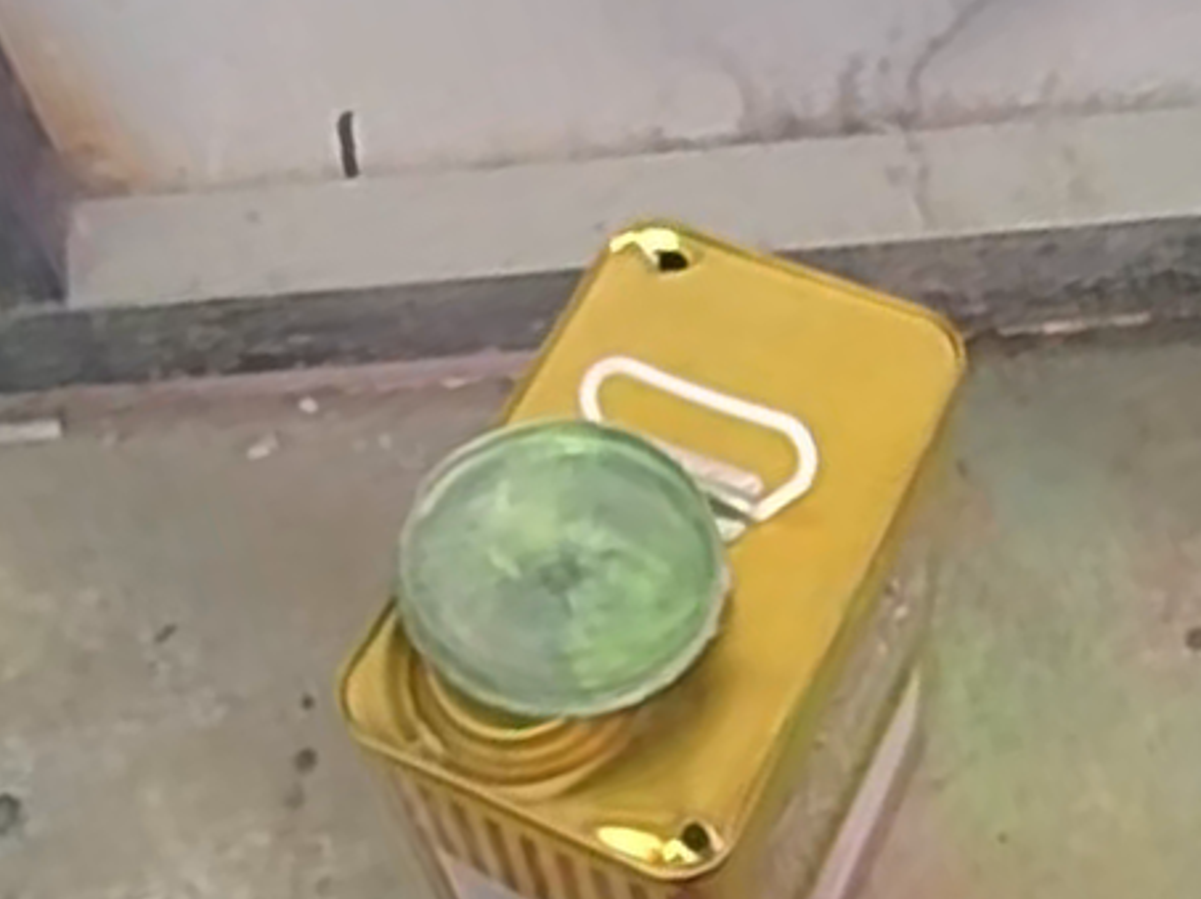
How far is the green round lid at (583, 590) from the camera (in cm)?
48.6
